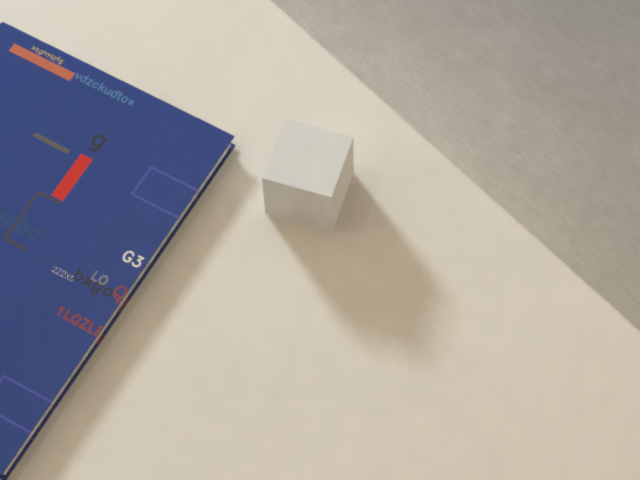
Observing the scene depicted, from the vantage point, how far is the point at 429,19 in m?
1.979

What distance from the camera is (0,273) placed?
2.872 feet

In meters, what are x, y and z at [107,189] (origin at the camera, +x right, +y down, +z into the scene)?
(-0.098, -0.023, 0.894)

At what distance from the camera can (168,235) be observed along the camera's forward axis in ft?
2.922

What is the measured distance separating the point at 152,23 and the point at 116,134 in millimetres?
71

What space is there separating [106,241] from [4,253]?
46 millimetres

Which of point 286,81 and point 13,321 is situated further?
point 286,81

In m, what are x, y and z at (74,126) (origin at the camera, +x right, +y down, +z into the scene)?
(-0.115, -0.053, 0.910)

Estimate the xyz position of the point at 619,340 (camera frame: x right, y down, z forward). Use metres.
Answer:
(0.133, 0.045, 0.865)

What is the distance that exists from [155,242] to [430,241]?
0.126m

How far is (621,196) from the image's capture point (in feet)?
6.167

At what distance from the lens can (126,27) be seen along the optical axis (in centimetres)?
94.8

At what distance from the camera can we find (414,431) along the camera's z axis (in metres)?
0.847

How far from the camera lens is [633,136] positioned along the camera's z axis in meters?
1.911

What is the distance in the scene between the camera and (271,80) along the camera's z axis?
0.932 m

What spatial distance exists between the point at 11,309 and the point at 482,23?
1.176 metres

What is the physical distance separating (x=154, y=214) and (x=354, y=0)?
113.4 cm

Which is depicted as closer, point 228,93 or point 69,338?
point 69,338

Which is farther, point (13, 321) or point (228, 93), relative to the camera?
point (228, 93)

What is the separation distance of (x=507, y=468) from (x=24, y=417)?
21.0 centimetres

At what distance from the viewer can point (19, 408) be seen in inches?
33.25
